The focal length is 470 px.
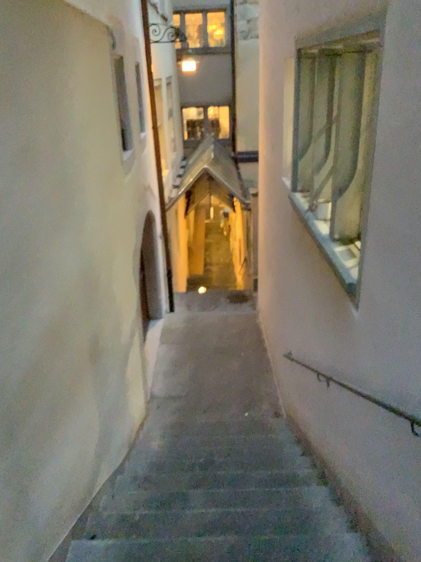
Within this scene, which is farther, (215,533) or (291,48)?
(291,48)

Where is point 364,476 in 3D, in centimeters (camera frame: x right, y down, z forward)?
(84, 109, 253)

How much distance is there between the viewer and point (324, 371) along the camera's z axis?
3447 mm

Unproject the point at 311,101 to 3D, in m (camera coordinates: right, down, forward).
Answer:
(0.84, -1.43, 3.84)

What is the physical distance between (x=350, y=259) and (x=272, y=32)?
3.14 metres

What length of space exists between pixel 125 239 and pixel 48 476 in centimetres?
259

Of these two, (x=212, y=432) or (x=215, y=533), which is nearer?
(x=215, y=533)

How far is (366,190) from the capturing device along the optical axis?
233cm

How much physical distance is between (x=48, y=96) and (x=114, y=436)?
249 cm

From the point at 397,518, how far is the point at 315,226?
2156mm

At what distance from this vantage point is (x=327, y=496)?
10.2ft

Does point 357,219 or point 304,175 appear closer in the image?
point 357,219

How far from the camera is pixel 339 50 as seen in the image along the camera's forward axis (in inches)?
123

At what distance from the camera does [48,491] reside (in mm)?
2174

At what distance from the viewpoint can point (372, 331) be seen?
2.31 m

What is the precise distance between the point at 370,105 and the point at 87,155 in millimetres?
1778

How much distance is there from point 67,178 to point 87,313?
85 centimetres

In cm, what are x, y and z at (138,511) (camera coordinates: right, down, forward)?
(-44, 147, 290)

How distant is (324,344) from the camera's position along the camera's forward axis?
3395mm

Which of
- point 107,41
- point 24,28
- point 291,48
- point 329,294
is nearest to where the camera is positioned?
point 24,28

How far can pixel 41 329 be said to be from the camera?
2.12m

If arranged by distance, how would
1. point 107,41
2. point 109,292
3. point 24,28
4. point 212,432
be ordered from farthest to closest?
point 212,432 > point 107,41 > point 109,292 > point 24,28

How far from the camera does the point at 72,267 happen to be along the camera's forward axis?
8.62 ft
